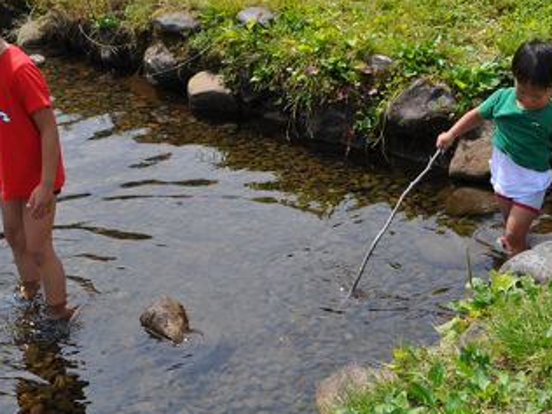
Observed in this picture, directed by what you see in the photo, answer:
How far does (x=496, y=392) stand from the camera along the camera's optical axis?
12.3ft

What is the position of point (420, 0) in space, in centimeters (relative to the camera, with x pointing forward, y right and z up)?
(809, 106, 152)

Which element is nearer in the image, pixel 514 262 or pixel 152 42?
pixel 514 262

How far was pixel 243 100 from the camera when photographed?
7.87 metres

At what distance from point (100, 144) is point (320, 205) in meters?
1.81

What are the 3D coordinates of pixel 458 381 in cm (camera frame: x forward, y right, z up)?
(393, 64, -61)

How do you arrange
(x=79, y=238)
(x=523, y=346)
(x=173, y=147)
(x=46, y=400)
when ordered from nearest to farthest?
(x=523, y=346) < (x=46, y=400) < (x=79, y=238) < (x=173, y=147)

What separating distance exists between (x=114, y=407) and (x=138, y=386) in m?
0.18

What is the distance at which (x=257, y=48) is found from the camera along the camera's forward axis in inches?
305

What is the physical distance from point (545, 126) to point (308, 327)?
1.60 m

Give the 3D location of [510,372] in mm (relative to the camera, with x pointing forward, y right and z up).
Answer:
(3902, 823, -580)

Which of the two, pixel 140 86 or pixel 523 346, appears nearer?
pixel 523 346

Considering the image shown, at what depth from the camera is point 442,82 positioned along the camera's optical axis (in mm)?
7001

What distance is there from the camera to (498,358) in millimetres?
4004

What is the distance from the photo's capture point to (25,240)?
17.3ft

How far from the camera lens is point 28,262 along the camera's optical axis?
17.9 feet

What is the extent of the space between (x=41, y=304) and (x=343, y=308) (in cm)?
152

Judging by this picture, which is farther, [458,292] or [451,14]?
[451,14]

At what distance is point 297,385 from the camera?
499cm

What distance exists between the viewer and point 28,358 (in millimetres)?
5228

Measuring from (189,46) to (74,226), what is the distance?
2200mm

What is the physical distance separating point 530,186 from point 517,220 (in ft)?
0.66

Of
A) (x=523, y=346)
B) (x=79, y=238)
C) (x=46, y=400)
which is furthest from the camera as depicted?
(x=79, y=238)
